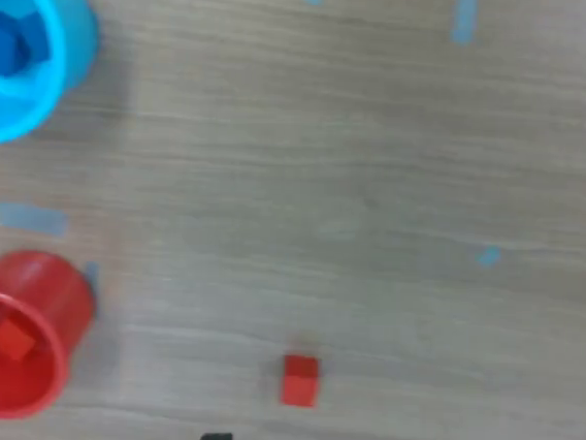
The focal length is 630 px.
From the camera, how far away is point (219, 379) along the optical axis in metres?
0.471

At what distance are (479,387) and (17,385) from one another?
323 mm

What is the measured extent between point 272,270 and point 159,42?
0.164 m

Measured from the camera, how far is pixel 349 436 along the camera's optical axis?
0.488 meters

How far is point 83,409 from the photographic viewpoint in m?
0.486

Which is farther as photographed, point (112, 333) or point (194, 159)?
point (112, 333)

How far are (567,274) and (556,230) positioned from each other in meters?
0.034

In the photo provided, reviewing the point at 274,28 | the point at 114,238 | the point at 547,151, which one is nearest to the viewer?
the point at 274,28

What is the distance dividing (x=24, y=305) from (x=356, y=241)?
0.687 ft

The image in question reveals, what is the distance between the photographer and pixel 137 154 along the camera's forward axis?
403 millimetres

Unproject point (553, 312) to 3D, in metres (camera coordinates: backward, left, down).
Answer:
(-0.438, -0.179, 0.064)

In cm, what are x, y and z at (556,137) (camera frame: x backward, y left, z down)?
(-39.0, -16.0, -5.0)

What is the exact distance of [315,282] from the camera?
43.6 cm

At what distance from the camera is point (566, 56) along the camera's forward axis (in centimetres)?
37.1

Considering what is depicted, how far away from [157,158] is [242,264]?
0.092 m

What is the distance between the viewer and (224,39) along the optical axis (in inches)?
14.71

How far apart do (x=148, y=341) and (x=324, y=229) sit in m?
0.156

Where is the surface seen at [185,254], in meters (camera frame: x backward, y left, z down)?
(-0.430, 0.074, 0.024)

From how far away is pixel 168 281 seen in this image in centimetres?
43.9

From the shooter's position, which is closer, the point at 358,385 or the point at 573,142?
the point at 573,142

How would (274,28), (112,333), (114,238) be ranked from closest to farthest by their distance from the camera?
(274,28) → (114,238) → (112,333)

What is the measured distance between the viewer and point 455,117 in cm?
38.7
